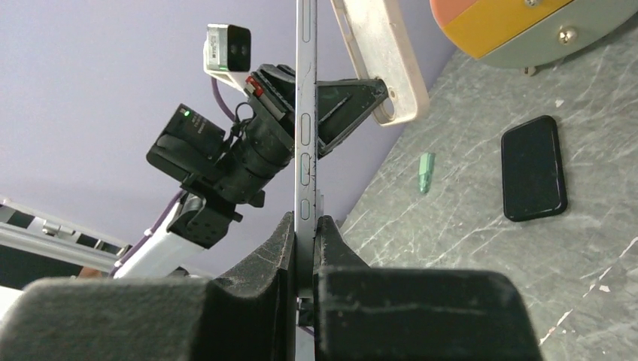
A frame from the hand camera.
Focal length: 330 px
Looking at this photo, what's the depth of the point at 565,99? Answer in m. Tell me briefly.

0.453 meters.

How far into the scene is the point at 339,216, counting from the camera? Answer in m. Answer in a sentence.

It's roughly 0.856 meters from the lens.

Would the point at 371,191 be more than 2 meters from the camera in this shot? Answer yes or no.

no

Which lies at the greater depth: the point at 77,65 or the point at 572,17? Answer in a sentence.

It's the point at 77,65.

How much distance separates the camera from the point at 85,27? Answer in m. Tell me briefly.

About 0.613 meters.

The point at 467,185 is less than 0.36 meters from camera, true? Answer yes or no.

no

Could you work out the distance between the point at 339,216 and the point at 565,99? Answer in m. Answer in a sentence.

It comes to 0.544 meters.

